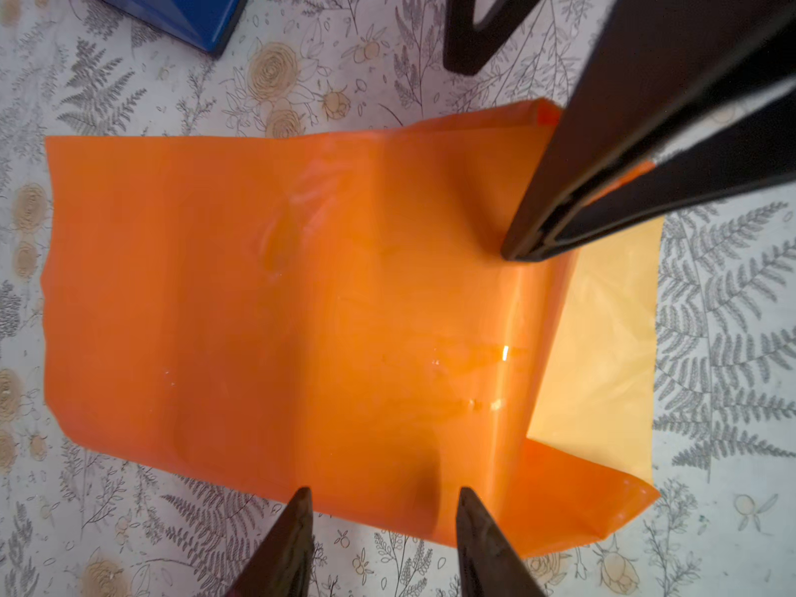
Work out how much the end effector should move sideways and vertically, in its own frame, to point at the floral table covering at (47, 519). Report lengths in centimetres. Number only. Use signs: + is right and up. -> [-26.1, -15.9]
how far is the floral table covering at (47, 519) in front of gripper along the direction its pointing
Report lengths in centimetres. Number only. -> 9.7
